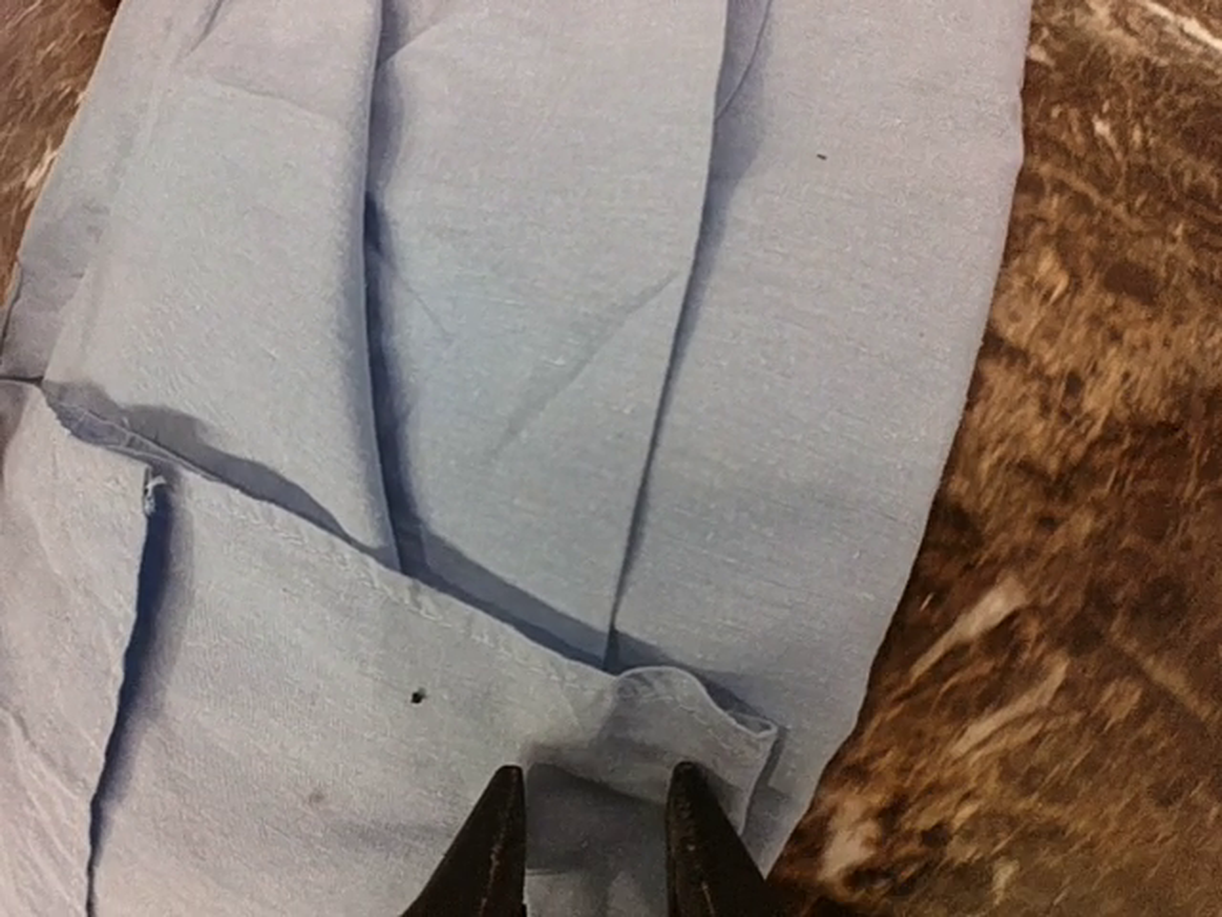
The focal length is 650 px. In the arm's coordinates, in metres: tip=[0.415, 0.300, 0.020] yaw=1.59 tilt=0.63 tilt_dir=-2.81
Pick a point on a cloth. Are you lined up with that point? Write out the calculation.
Cloth: pixel (485, 363)
Where the gripper would land if lowered vertically: (595, 791)
Gap right in the image ~ -0.019 m
Gap up in the image ~ 0.069 m
Image right, in the arm's axes = (cos(yaw), sin(yaw)) = (cos(1.59), sin(1.59)) = (-0.019, 1.000)
Image up, in the arm's axes = (-sin(yaw), cos(yaw)) = (-1.000, -0.019)
Move = gap right * image right + gap up * image up = -0.019 * (-0.019, 1.000) + 0.069 * (-1.000, -0.019) = (-0.069, -0.020) m
Goal = tip + move = (0.415, 0.300) + (-0.069, -0.020) = (0.346, 0.280) m
Length of the move = sqrt((-0.069)**2 + (-0.020)**2) = 0.072 m
Lined up (within 0.02 m)? 0.072 >= 0.02, so no
